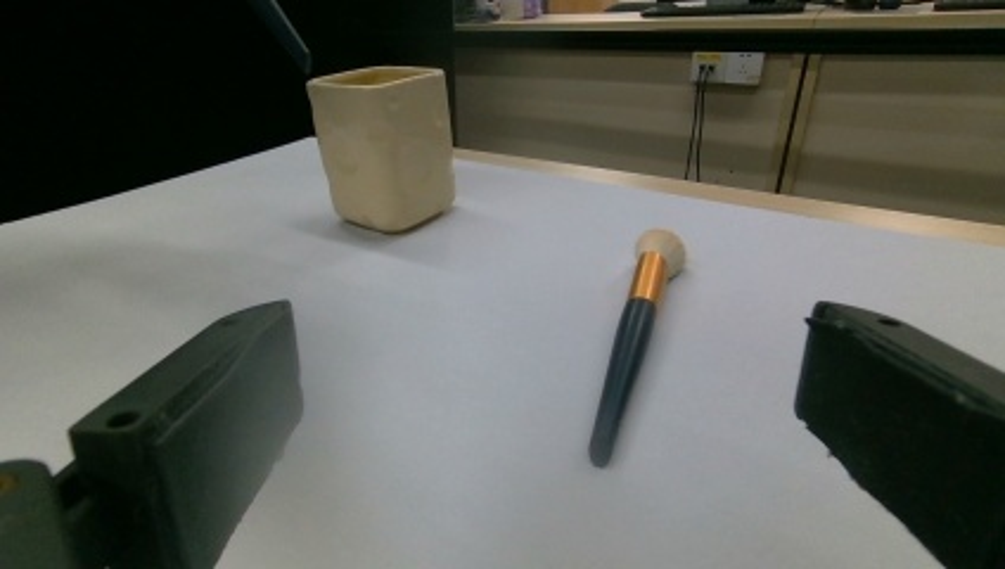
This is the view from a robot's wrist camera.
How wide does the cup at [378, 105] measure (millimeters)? Looks like 97 millimeters.
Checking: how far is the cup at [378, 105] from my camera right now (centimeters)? Estimated at 33.9 centimeters.
